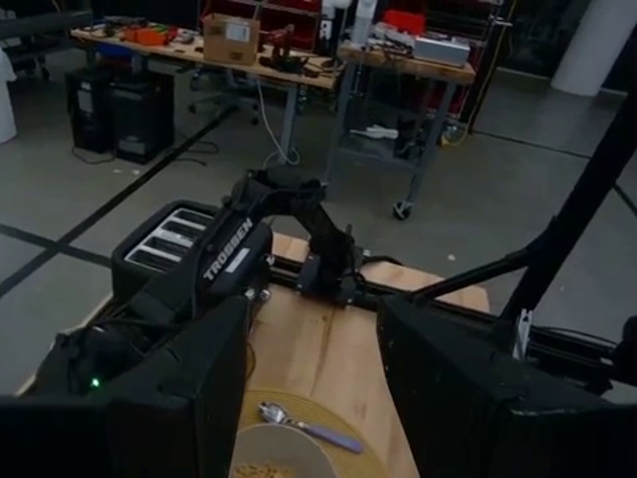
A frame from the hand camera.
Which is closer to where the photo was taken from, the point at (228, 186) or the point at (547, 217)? the point at (228, 186)
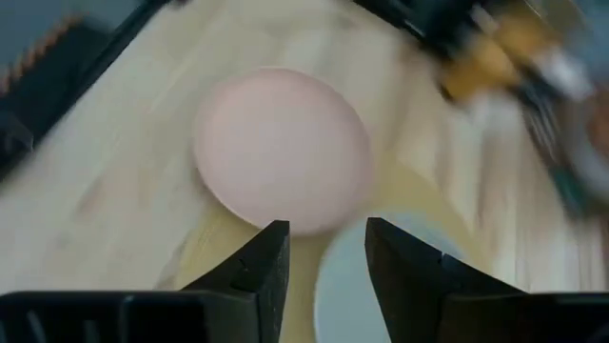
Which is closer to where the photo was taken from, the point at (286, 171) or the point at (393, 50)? the point at (286, 171)
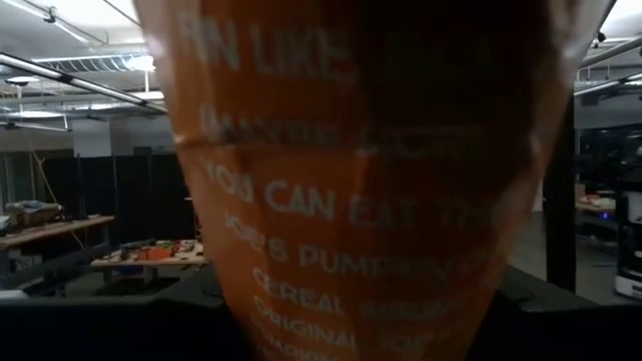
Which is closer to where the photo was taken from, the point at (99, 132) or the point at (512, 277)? the point at (512, 277)
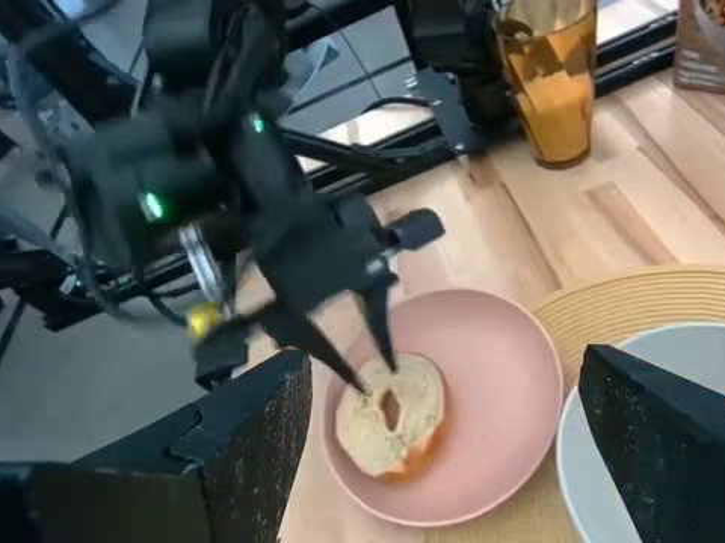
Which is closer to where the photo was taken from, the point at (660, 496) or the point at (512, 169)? the point at (660, 496)
